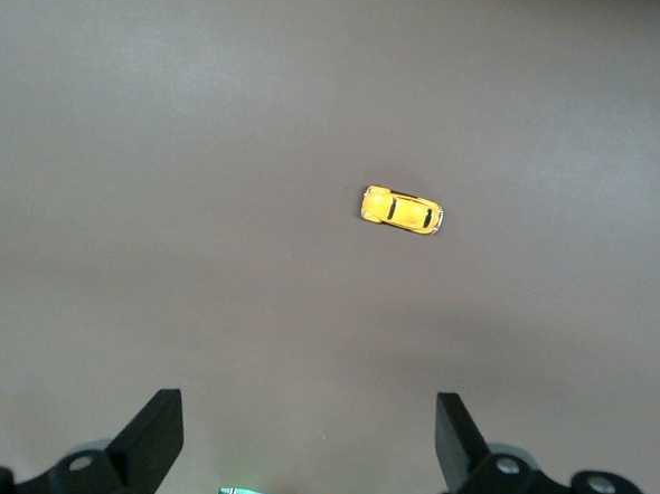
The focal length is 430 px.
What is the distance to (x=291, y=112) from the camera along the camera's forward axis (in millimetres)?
580

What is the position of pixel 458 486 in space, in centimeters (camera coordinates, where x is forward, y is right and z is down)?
(12.2, 3.7, 6.8)

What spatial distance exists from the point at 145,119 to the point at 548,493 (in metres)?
0.614

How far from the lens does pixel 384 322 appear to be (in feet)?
2.070

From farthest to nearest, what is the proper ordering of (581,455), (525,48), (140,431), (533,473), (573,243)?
(581,455) → (573,243) → (525,48) → (140,431) → (533,473)

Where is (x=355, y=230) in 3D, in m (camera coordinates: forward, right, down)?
(0.608, 0.036, -0.023)

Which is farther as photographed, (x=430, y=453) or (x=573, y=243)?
(x=430, y=453)

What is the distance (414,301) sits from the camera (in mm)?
624

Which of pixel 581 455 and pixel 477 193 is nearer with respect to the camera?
pixel 477 193

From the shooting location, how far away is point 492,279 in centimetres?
61.6

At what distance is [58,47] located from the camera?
57.0cm

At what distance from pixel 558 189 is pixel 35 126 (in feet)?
2.367

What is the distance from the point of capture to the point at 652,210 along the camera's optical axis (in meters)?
0.592

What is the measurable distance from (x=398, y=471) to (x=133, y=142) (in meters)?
0.626

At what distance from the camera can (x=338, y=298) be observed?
626mm

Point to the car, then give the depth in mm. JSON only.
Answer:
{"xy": [402, 209], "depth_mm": 568}

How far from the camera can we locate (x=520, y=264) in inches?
24.04

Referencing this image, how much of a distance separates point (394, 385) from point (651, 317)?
1.284 feet
